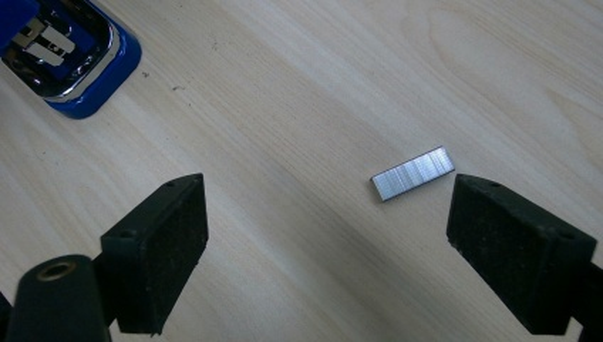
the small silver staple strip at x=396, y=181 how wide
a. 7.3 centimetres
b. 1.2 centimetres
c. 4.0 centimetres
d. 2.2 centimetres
b
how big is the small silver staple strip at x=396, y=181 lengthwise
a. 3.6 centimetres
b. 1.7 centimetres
a
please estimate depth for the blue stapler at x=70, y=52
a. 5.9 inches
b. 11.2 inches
a
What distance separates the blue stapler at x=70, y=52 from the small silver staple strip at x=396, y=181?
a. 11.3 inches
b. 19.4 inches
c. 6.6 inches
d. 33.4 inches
c
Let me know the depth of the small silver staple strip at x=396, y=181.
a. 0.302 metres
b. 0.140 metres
b
